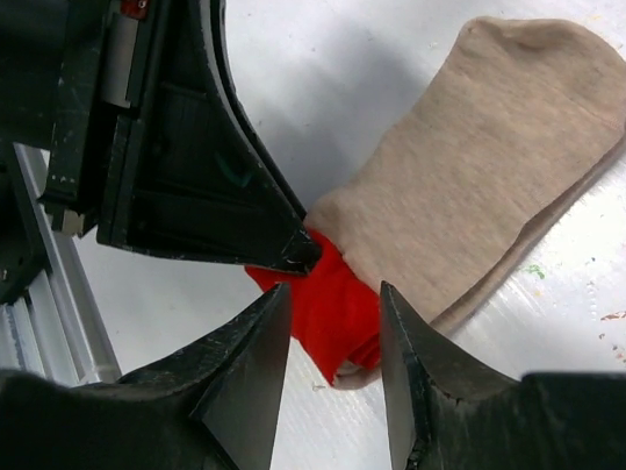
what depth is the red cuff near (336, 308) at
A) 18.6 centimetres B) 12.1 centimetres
A

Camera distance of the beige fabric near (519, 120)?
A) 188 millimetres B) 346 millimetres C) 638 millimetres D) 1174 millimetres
A

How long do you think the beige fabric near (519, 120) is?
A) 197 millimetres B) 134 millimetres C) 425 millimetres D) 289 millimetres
B

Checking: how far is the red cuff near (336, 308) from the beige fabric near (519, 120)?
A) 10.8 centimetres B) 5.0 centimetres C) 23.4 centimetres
A

